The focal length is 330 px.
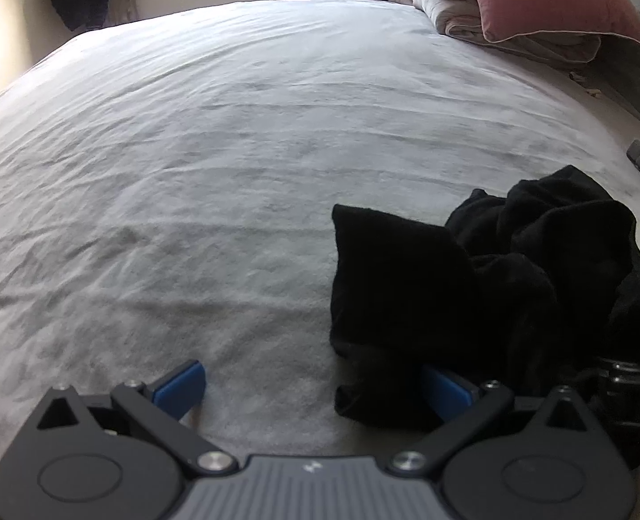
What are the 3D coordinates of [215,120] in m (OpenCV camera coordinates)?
(-0.097, -0.133, 0.283)

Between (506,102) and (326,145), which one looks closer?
(326,145)

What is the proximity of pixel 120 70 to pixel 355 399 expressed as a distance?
0.644 metres

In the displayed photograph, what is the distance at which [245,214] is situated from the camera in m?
0.200

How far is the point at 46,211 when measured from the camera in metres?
0.207

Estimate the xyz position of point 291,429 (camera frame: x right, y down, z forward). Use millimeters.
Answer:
(-12, 69, 123)

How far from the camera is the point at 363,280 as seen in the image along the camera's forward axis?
14.5 centimetres

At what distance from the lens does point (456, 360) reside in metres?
0.123

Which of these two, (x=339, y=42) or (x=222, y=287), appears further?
(x=339, y=42)

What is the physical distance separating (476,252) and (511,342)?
52 millimetres

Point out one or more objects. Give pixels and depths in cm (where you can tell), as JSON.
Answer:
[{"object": "dusky pink pillow", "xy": [551, 7]}, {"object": "crumpled black garment", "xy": [485, 283], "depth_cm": 12.8}, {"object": "grey bed sheet", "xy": [209, 159], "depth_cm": 24.0}]

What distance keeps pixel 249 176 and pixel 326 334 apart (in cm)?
13.1

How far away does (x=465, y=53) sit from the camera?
0.507m

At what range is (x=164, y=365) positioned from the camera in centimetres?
13.7

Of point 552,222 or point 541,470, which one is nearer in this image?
point 541,470

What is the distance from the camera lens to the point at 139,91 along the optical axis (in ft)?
1.176

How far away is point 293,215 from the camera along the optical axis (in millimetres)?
200

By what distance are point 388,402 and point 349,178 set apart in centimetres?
15.4
